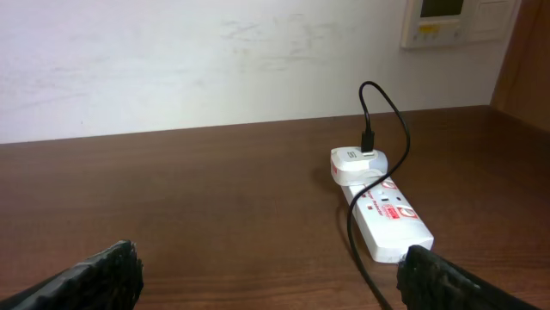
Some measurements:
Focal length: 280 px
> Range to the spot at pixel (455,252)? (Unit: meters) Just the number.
0.293
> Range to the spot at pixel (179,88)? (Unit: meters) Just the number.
0.575
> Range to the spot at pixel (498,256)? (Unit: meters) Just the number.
0.288
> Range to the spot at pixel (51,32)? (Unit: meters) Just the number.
0.509
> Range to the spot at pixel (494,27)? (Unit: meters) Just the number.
0.548
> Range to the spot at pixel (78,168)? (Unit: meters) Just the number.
0.491
